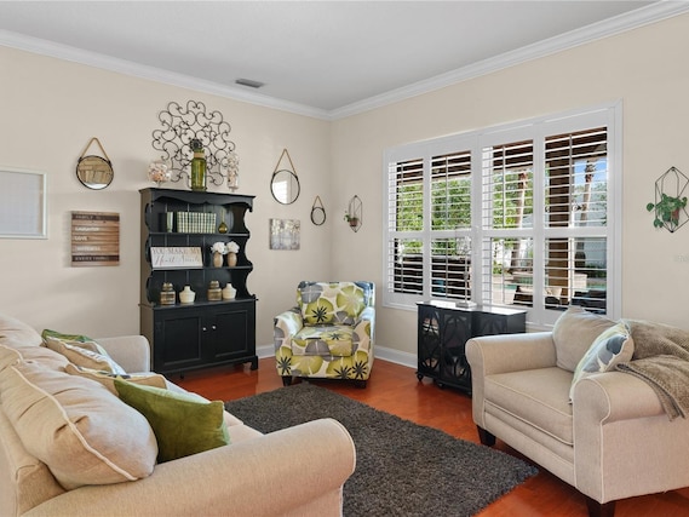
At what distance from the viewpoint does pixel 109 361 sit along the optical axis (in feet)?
6.55

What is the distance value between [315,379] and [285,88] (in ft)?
9.53

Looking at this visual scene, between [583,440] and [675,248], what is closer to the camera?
[583,440]

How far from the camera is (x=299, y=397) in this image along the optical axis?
3.82m

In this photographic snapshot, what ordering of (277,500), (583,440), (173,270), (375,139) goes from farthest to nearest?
(375,139) → (173,270) → (583,440) → (277,500)

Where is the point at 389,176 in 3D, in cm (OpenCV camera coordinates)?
(47, -88, 513)

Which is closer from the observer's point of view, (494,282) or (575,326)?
(575,326)

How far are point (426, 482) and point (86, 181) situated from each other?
3.52 meters

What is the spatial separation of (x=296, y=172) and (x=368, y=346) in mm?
2338

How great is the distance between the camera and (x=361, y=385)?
4151mm

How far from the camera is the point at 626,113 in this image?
3.46m

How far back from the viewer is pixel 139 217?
435cm

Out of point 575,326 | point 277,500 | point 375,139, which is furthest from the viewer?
point 375,139

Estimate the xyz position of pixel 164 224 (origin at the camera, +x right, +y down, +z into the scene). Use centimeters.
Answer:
(-166, -31, 436)

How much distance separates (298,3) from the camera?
317 centimetres

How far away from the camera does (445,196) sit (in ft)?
15.2

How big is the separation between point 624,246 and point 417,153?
211 cm

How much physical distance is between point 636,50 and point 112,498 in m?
4.00

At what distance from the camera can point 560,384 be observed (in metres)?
2.69

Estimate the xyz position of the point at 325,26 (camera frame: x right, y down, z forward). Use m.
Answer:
(-0.14, -1.70, 3.51)

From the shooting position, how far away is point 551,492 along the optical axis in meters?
2.47

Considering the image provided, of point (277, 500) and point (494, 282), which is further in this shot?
point (494, 282)

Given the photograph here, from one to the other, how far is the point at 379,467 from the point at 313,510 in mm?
1270
